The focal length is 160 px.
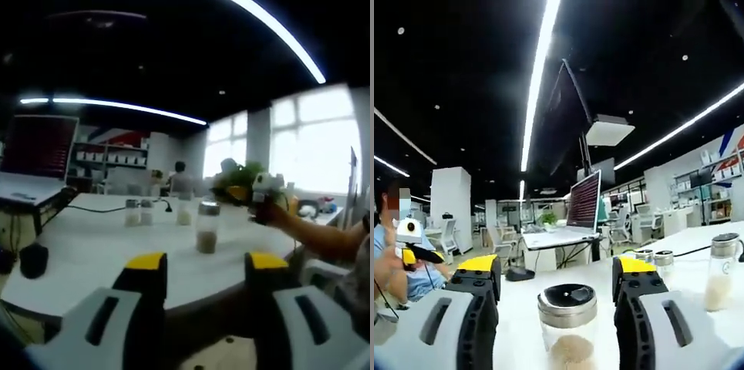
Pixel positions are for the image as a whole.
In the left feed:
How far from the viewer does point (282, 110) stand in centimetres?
243.2

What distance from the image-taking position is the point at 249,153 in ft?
10.420

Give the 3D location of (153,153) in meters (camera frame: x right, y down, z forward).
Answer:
(-1.087, -1.061, 5.398)

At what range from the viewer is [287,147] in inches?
93.97

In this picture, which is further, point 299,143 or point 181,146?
point 181,146

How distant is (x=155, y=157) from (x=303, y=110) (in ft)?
15.045

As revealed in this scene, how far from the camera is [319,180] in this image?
1.821 meters

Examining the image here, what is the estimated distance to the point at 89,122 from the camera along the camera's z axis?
4454 mm

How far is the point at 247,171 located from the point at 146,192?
3.520 feet

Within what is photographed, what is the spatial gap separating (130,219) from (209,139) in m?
4.398

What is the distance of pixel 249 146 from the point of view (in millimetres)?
3192

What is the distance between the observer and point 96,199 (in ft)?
3.155

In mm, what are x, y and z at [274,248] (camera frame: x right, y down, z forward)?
(248, 185, 382)

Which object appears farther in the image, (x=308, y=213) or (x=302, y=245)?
(x=308, y=213)

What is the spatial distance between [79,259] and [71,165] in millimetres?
5293

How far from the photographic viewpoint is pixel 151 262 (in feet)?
0.324
